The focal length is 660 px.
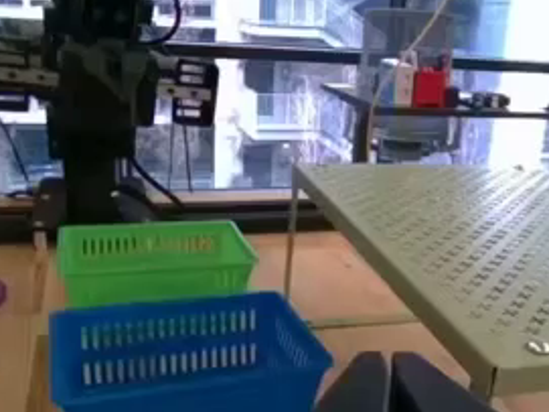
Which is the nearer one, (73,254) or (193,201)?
(73,254)

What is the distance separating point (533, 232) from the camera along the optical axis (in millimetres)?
367

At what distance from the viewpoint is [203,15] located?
11.465 ft

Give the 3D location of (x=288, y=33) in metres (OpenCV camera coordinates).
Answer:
(0.087, -0.913, 3.596)

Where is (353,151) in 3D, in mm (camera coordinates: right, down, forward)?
(346, -232, 2833)

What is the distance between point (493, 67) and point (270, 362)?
392.0cm

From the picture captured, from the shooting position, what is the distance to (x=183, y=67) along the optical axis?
58.8cm

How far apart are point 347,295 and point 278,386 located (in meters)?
0.258

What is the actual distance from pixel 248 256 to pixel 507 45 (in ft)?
12.698

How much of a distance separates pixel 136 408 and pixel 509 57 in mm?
4105

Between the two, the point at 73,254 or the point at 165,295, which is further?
the point at 73,254

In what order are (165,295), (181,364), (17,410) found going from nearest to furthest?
1. (17,410)
2. (181,364)
3. (165,295)

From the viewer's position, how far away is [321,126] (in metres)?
3.595

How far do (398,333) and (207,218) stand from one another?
0.322 m

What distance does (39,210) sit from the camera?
744 mm

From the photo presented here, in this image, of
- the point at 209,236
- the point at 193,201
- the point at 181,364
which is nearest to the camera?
the point at 181,364

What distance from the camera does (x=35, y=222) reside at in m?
0.712

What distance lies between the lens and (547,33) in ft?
13.171

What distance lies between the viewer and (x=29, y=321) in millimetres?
538

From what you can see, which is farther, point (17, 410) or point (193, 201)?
point (193, 201)

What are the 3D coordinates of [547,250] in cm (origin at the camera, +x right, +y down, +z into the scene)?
(14.6, 2.3, 33.6)

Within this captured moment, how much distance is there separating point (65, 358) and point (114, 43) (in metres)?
0.274

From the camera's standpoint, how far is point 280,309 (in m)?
0.455
